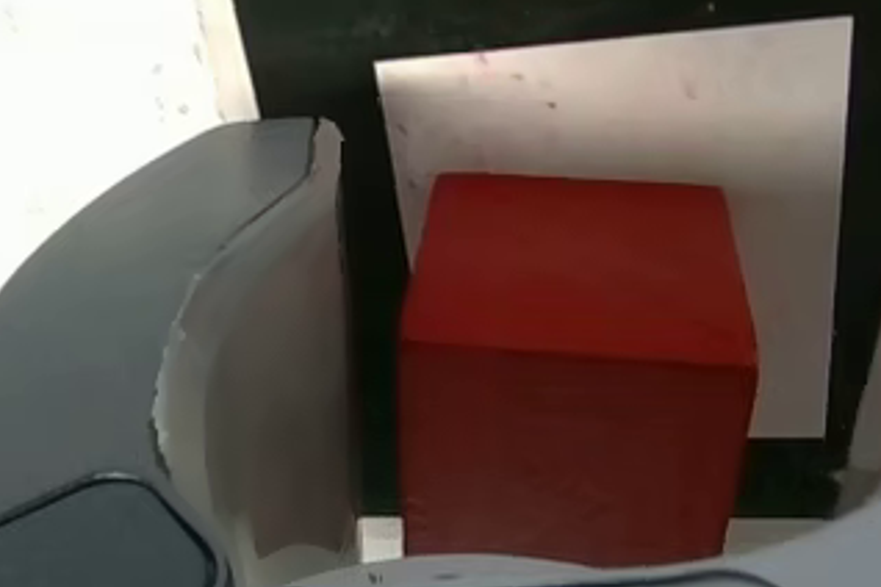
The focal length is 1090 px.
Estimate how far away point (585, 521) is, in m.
0.13
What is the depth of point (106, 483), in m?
0.07
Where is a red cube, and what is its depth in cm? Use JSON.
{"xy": [577, 369], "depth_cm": 12.2}
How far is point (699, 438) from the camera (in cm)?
12.4
